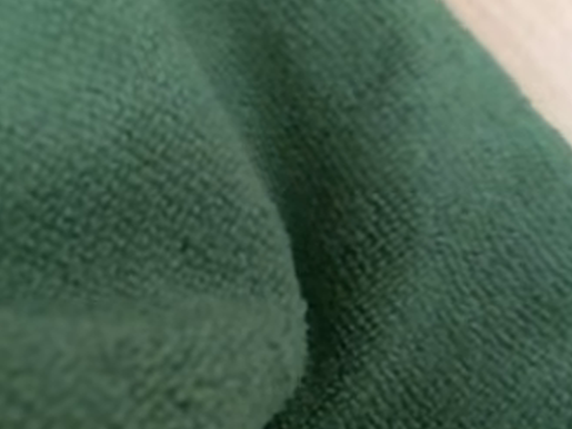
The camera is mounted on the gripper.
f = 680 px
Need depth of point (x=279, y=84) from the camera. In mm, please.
144
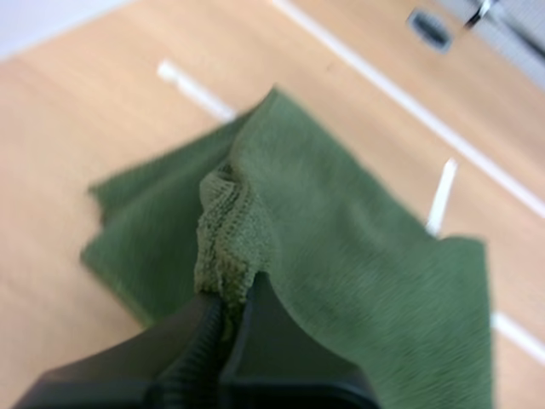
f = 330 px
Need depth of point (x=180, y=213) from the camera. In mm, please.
166
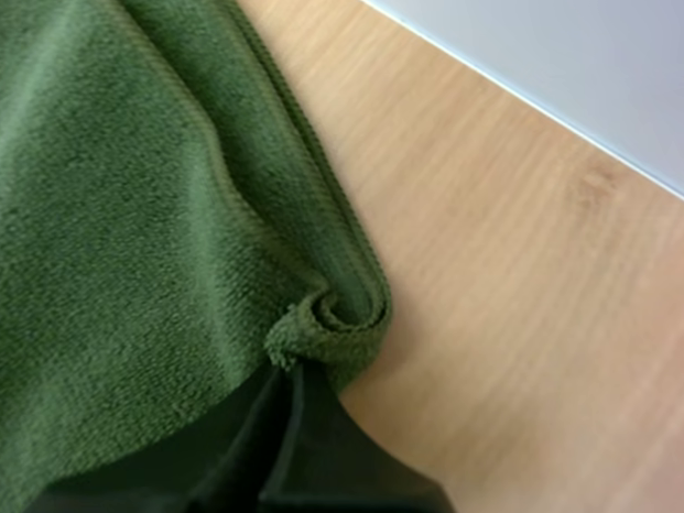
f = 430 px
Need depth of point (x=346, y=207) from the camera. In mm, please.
134
